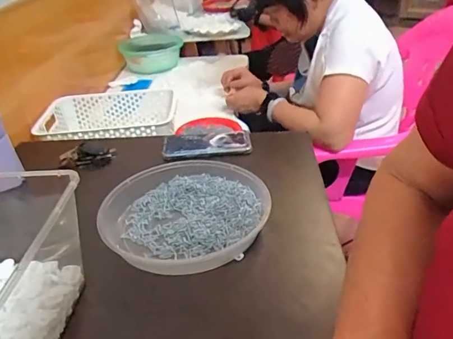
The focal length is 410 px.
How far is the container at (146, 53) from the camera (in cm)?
157.3
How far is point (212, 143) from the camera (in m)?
0.759
